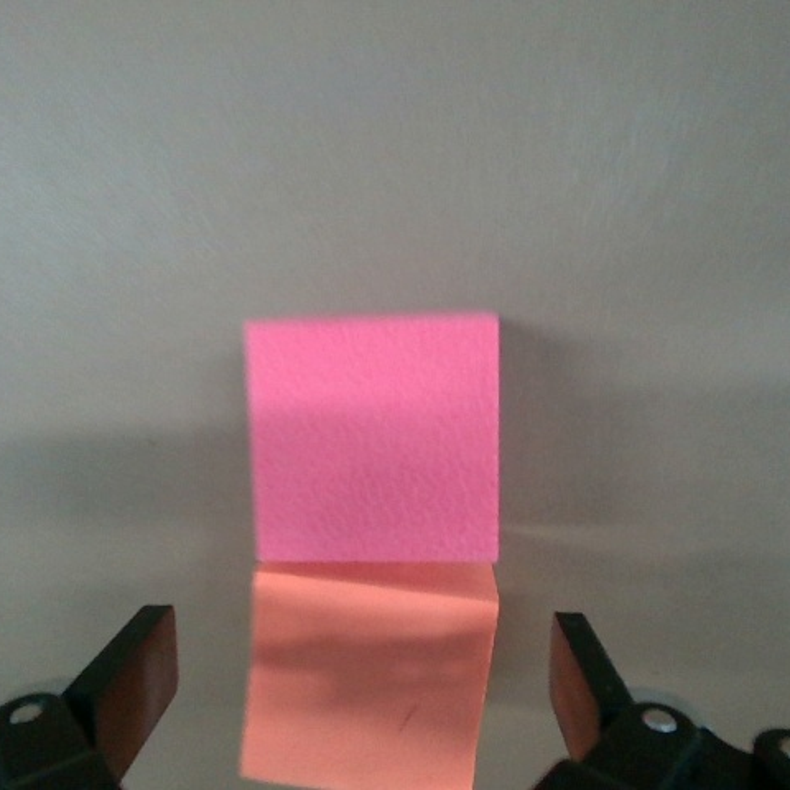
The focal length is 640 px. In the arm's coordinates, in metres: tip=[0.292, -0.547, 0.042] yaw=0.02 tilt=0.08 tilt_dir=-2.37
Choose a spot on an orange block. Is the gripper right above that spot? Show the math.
Orange block: at (367, 669)
Spot straight below the gripper: (365, 643)
Gap right in the picture ≈ 0.001 m
Gap up in the picture ≈ -0.001 m
Picture right, in the arm's axes = (cos(yaw), sin(yaw)) = (cos(0.02), sin(0.02)) = (1.000, 0.020)
Picture up, in the arm's axes = (-sin(yaw), cos(yaw)) = (-0.020, 1.000)
Move = gap right * picture right + gap up * picture up = 0.001 * (1.000, 0.020) + (-0.001) * (-0.020, 1.000) = (0.001, -0.001) m
New position = tip + move = (0.292, -0.547) + (0.001, -0.001) = (0.293, -0.548) m
Distance to move = sqrt(0.001^2 + (-0.001)^2) = 0.001 m
Lined up (within 0.02 m)? 0.001 < 0.02, so yes
